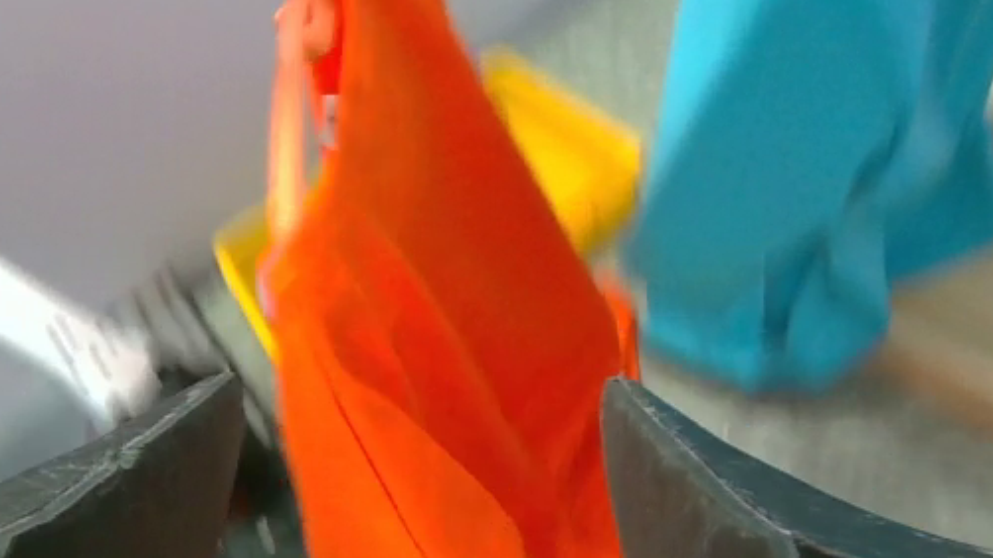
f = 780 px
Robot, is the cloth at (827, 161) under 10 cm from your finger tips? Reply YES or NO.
NO

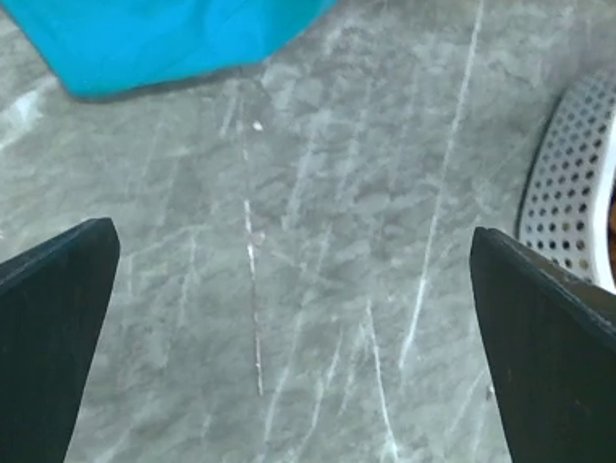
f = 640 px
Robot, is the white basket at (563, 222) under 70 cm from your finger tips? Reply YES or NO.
YES

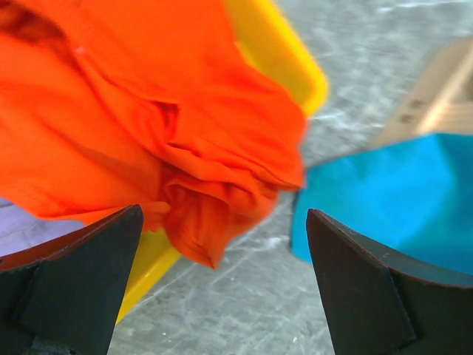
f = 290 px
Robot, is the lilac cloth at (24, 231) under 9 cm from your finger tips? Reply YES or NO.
NO

